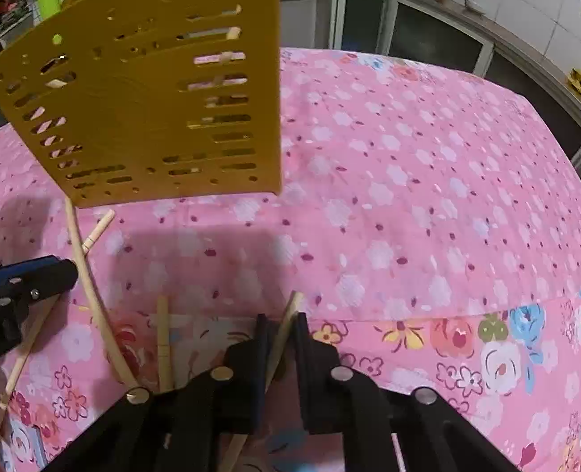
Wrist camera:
### Which of point [291, 202] or point [326, 337] is the shorter distance from the camera?
A: point [326, 337] B: point [291, 202]
A

### Can you tell how far point [235, 89] is from the camera?
A: 10 cm B: 22 cm C: 5 cm D: 2 cm
A

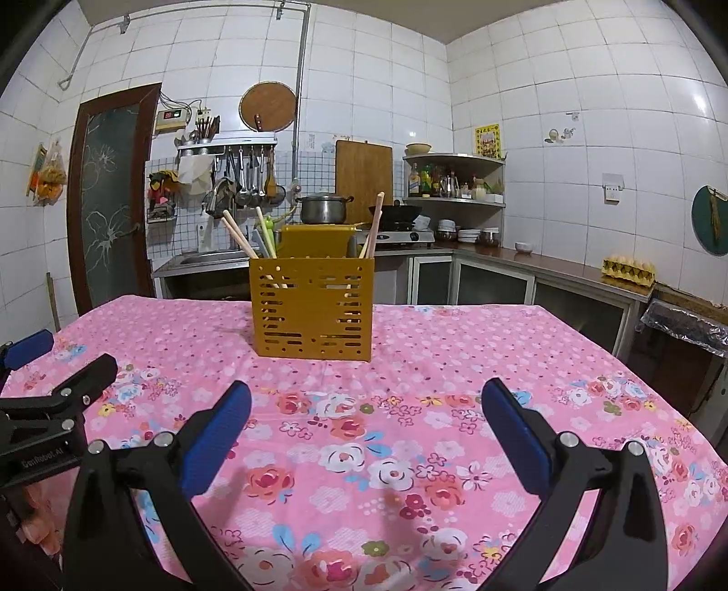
### Which of point [232, 260] or point [507, 500] is the shorter distance from the camera?
A: point [507, 500] B: point [232, 260]
A

### Can you tell how far point [277, 368] is from the camera?
A: 65 cm B: 32 cm C: 135 cm
B

